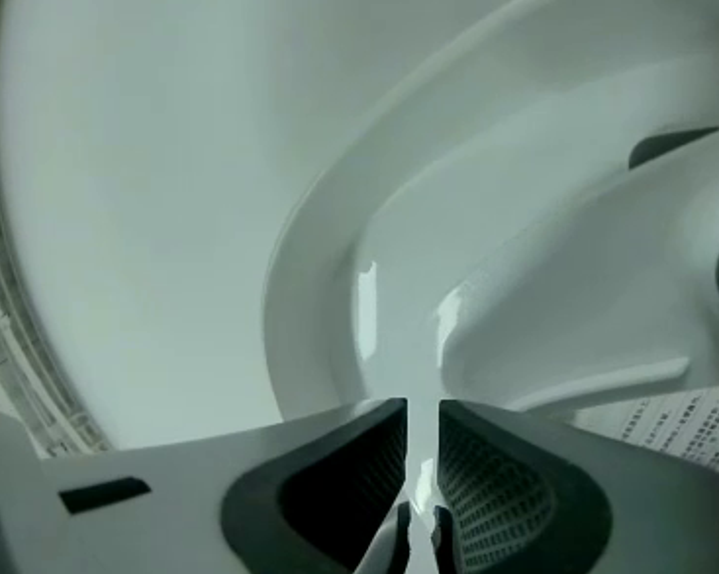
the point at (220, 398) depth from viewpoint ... 0.266 m.
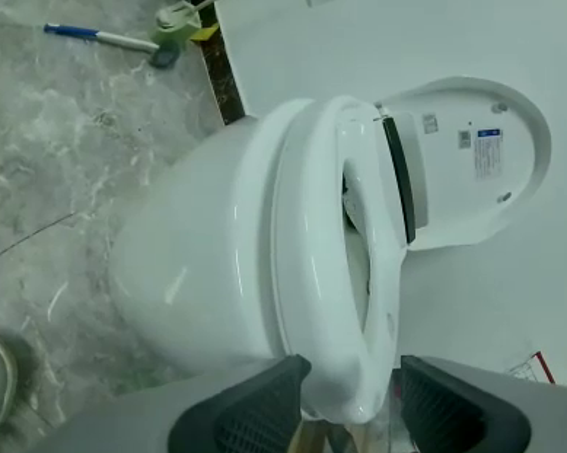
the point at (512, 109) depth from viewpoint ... 0.352 m.
